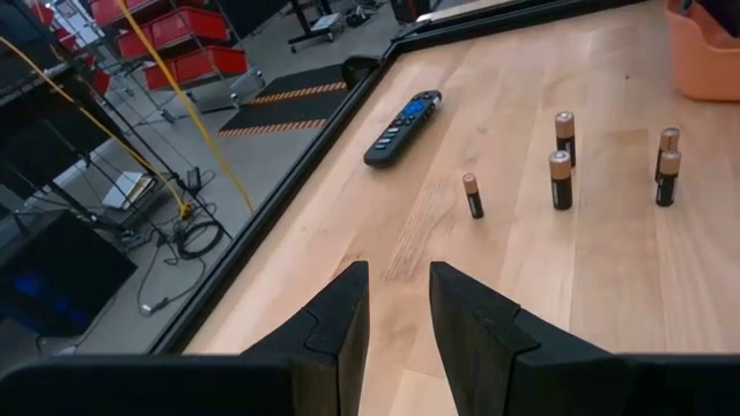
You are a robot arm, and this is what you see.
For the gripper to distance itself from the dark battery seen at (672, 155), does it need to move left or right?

Left

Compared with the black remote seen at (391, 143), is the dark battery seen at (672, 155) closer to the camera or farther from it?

Closer

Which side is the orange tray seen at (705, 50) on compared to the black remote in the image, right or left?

Right

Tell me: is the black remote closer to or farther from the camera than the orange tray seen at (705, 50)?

Farther

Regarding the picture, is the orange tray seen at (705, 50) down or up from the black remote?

Up

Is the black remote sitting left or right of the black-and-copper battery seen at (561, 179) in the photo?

Left

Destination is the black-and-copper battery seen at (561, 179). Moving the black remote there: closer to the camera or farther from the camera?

Closer

